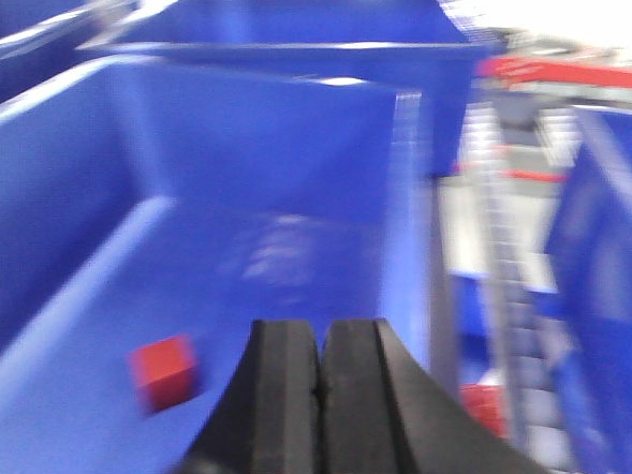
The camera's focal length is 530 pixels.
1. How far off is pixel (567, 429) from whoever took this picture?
The depth is 413 mm.
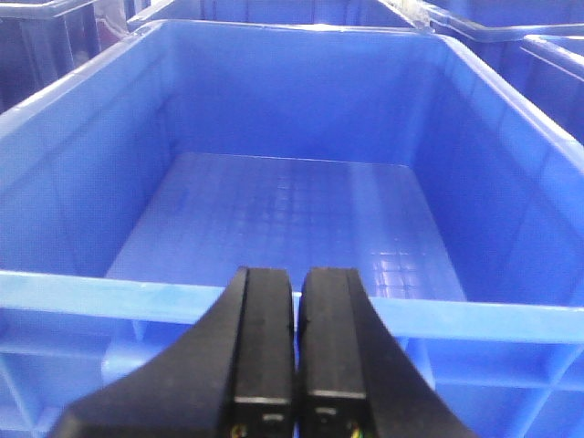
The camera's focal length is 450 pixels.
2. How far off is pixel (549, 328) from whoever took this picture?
The depth is 138 mm.
